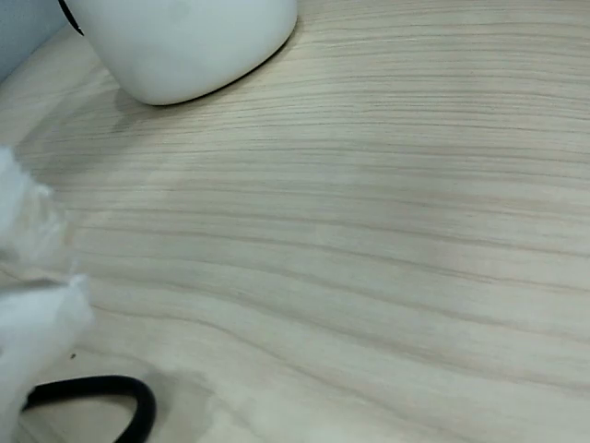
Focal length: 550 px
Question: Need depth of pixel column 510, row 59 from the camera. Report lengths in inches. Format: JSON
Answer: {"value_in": 5.4}

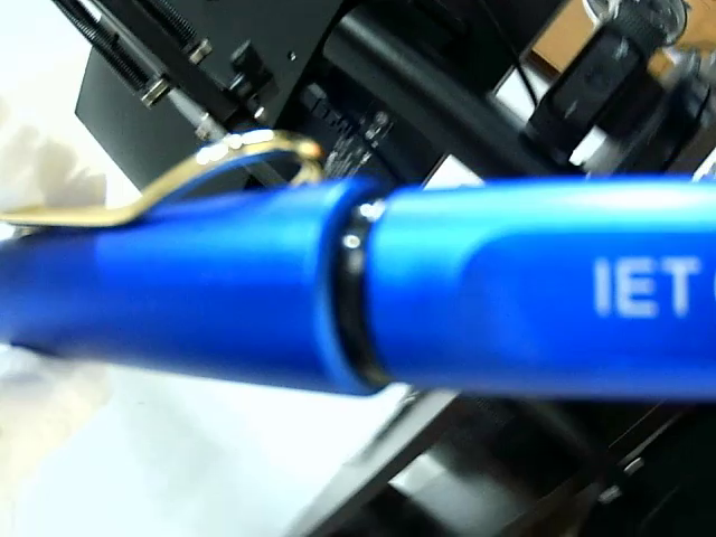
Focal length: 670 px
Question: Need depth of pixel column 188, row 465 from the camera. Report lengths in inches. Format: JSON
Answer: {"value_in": 23.9}

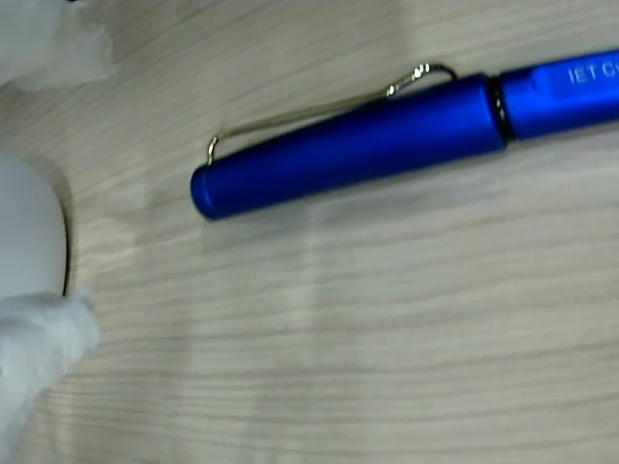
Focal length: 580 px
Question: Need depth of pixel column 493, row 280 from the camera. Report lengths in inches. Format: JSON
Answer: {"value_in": 3.6}

